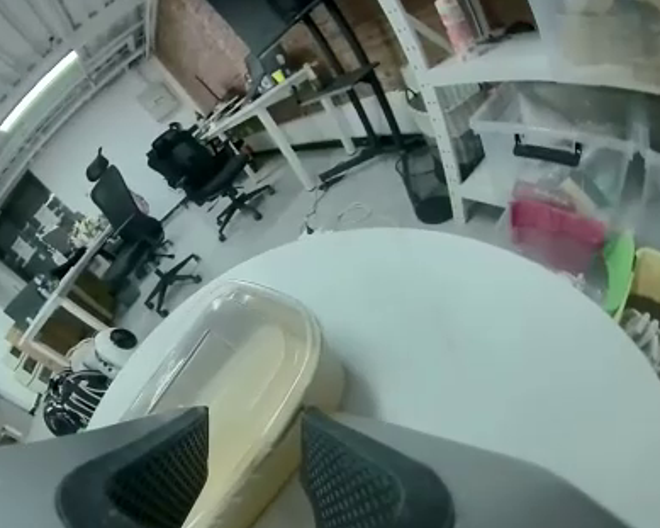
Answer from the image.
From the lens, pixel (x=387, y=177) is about 1561mm away.
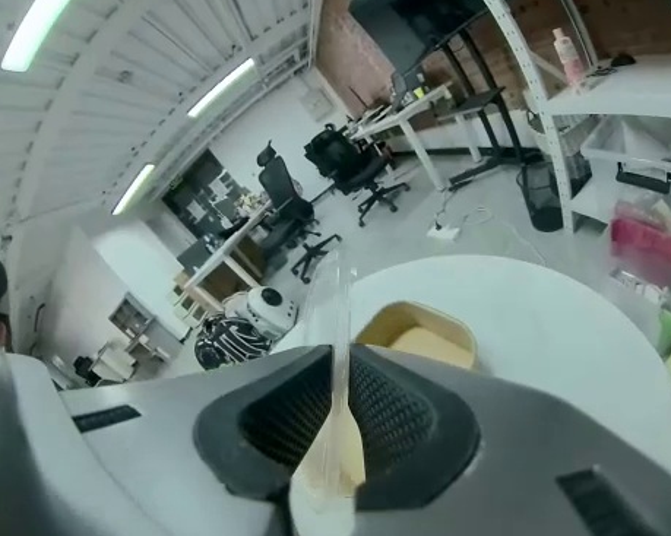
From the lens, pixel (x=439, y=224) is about 1347mm away.
